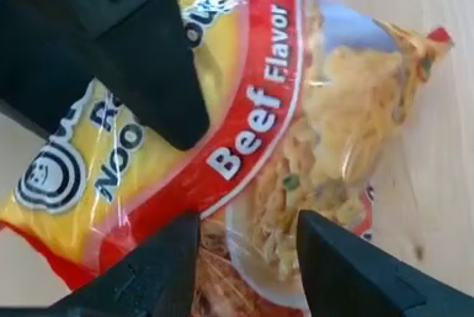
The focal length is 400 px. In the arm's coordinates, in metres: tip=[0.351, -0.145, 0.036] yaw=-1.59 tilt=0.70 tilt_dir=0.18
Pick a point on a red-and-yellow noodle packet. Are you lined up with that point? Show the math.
Red-and-yellow noodle packet: at (315, 70)
Going straight down, the gripper lands at: (244, 224)
Offset right in the picture ~ 0.022 m
Offset up in the picture ~ 0.037 m
Picture right, in the arm's axes = (cos(yaw), sin(yaw)) = (cos(-1.59), sin(-1.59)) = (-0.019, -1.000)
Picture up, in the arm's axes = (-sin(yaw), cos(yaw)) = (1.000, -0.019)
Move = offset right * picture right + offset up * picture up = 0.022 * (-0.019, -1.000) + 0.037 * (1.000, -0.019) = (0.037, -0.023) m
New position = tip + move = (0.351, -0.145) + (0.037, -0.023) = (0.388, -0.168) m
Distance to move = sqrt(0.037**2 + (-0.023)**2) = 0.044 m
Lined up (within 0.02 m)? 0.044 >= 0.02, so no
